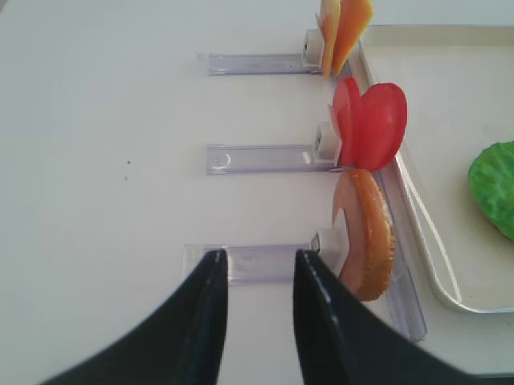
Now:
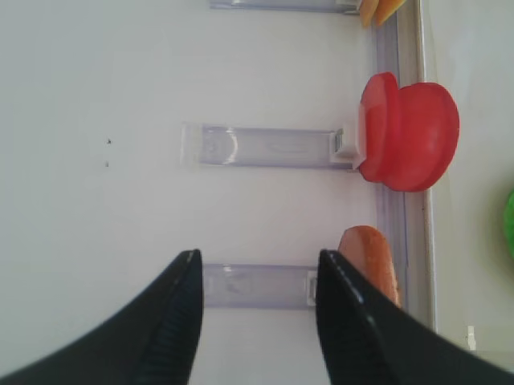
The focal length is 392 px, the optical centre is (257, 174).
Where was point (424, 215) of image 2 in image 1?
[401, 199]
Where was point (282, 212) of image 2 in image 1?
[279, 204]
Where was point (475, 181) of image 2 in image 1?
[438, 173]
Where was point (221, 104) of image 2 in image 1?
[221, 132]
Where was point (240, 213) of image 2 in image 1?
[242, 207]
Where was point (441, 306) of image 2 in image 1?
[435, 271]
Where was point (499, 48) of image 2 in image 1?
[432, 87]
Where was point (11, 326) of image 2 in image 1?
[25, 315]
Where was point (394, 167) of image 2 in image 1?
[364, 141]
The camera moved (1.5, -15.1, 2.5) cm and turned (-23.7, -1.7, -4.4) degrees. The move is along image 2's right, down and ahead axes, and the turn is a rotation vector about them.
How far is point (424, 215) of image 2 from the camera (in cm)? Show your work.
Match in image 1: (401, 199)
Lens distortion: small
With the camera's turn undone = (401, 199) rotated by (23.7, 1.7, 4.4) degrees = (427, 43)
Shift in y = 43 - 215 = -172 px
Pixels from centre = 43 - 174 = -131 px
Depth = (focal length * move down - pixels from centre * move ahead) / shift = (392 * (-15.1) - (-131) * 2.5) / (-172) = (-5919.2 - (-327.5)) / (-172) = -5591.7 / (-172) = 32.5 cm
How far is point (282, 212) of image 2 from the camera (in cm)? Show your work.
Match in image 1: (279, 204)
Lens distortion: small
With the camera's turn undone = (279, 204) rotated by (23.7, 1.7, 4.4) degrees = (296, 39)
Shift in y = 39 - 212 = -173 px
Pixels from centre = 39 - 174 = -135 px
Depth = (focal length * move down - pixels from centre * move ahead) / shift = (392 * (-15.1) - (-135) * 2.5) / (-173) = (-5919.2 - (-337.5)) / (-173) = -5581.7 / (-173) = 32.3 cm
